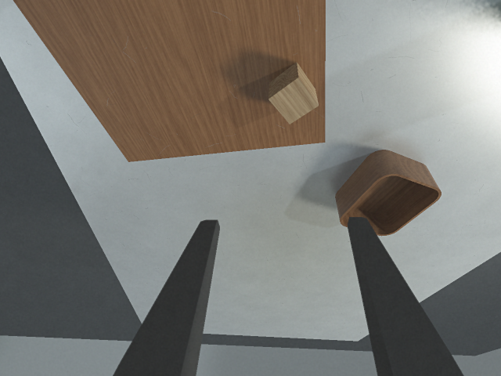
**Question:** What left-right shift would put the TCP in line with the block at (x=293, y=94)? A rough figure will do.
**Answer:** 0.01 metres right

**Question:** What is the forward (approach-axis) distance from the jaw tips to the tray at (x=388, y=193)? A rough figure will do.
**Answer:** 0.14 metres

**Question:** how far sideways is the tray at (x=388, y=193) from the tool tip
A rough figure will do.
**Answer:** 0.13 metres right

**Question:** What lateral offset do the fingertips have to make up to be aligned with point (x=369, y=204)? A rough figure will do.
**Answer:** 0.11 metres right

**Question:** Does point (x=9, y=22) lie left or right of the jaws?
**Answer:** left

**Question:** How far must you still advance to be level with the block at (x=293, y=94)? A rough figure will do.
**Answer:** 0.12 metres

